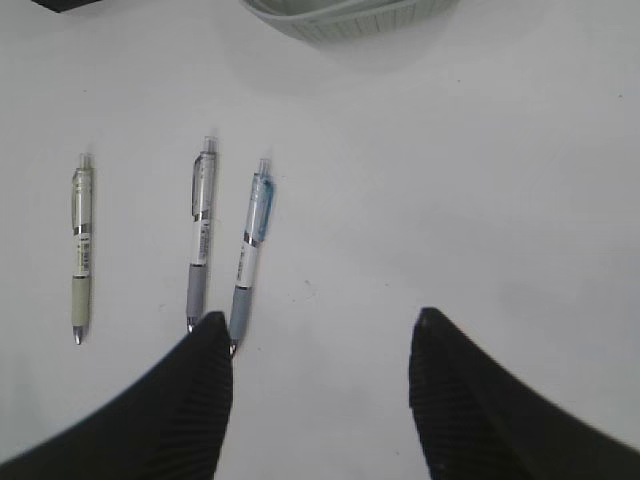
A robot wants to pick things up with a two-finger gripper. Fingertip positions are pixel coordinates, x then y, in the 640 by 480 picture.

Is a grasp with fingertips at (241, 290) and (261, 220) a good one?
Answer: No

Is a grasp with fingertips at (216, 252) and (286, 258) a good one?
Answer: Yes

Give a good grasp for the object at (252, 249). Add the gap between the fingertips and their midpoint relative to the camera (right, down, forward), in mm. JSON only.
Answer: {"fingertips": [[229, 251], [271, 259]], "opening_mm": 33, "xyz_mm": [-53, 26, 364]}

